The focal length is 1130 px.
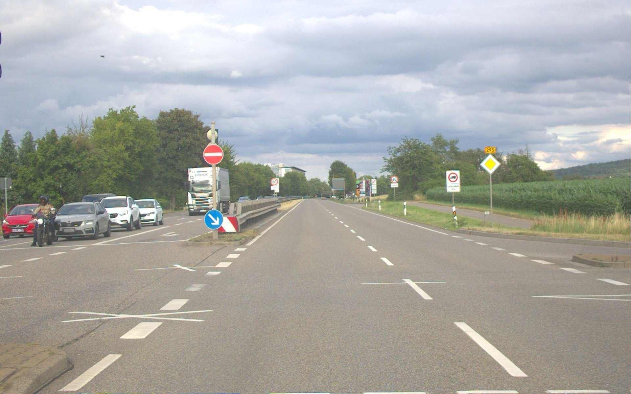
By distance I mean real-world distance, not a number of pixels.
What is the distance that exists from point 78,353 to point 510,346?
14.0ft

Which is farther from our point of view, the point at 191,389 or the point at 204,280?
the point at 204,280

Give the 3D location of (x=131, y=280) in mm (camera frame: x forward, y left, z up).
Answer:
(19979, 3219, -1549)

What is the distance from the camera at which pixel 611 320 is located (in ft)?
45.4

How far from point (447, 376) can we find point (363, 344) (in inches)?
83.3

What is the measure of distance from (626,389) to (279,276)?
41.0 feet

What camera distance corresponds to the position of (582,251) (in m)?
30.7

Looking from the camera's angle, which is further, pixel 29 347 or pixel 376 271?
pixel 376 271

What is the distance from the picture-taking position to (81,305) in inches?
611

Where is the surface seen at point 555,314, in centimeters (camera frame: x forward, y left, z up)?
(1450, -312, -155)

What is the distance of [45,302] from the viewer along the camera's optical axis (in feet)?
52.8

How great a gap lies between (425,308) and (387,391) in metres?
6.34

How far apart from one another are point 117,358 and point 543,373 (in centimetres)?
386

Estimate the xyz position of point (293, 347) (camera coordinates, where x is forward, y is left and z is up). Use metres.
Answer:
(11.35, 0.20, -1.55)

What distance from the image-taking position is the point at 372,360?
10327 mm

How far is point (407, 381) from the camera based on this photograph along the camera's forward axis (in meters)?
9.19

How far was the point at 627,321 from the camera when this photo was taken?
13784mm

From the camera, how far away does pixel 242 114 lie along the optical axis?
33576 mm

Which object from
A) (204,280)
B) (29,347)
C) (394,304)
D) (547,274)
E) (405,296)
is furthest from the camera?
(547,274)

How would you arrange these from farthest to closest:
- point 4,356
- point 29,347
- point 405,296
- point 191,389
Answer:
1. point 405,296
2. point 29,347
3. point 4,356
4. point 191,389

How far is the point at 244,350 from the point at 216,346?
0.33 metres

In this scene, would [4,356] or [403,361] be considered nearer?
[4,356]

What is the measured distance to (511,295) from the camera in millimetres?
17131
